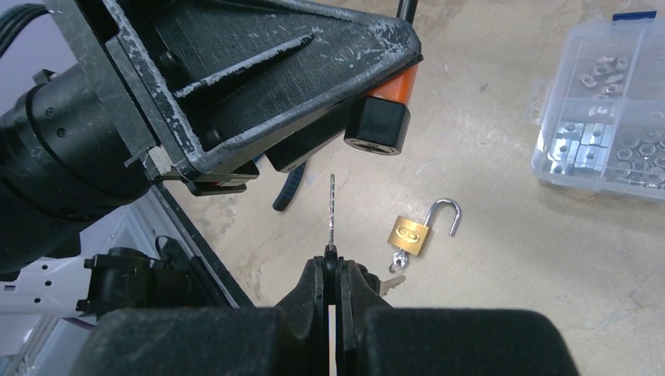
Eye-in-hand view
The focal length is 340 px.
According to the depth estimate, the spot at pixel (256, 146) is 107 mm from the camera.
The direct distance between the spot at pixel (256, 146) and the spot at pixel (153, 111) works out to 31 mm.
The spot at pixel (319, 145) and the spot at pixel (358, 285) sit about 87 mm from each other.
